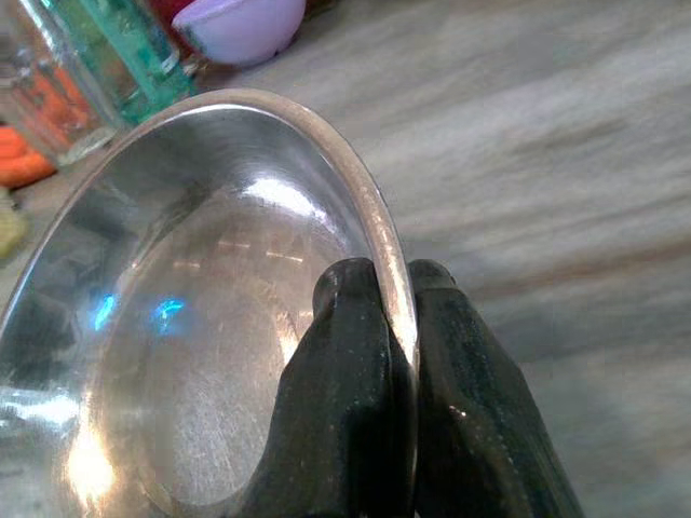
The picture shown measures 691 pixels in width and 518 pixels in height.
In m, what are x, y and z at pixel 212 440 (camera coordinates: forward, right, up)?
(0.128, -0.039, -0.055)

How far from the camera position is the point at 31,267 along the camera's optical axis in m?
0.157

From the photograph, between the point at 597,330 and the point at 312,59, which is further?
the point at 312,59

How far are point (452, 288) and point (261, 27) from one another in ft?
1.221

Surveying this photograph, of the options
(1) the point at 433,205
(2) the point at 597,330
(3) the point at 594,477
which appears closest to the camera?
(3) the point at 594,477

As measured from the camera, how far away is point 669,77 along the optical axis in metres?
0.158

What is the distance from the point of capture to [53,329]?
161 millimetres

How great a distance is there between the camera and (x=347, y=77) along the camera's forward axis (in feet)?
0.902

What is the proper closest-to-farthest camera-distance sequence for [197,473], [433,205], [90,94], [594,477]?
[594,477]
[197,473]
[433,205]
[90,94]

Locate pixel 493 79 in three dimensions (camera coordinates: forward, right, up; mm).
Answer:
(204, 70, 81)

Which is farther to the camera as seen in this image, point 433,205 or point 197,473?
point 433,205

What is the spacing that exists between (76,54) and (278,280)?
0.886 feet

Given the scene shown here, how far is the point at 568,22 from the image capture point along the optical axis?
0.215 meters

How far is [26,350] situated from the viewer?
15.7 centimetres

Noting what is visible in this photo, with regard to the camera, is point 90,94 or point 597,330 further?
point 90,94

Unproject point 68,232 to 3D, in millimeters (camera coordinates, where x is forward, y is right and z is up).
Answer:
(158, -101, 7)

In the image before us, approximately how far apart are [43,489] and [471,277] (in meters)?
0.155

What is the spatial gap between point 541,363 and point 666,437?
0.026m

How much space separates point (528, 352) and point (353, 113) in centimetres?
16.8

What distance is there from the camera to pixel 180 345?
153mm

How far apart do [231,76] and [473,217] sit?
30.1 cm

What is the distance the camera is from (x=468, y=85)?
0.210m

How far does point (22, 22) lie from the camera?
28.1 centimetres
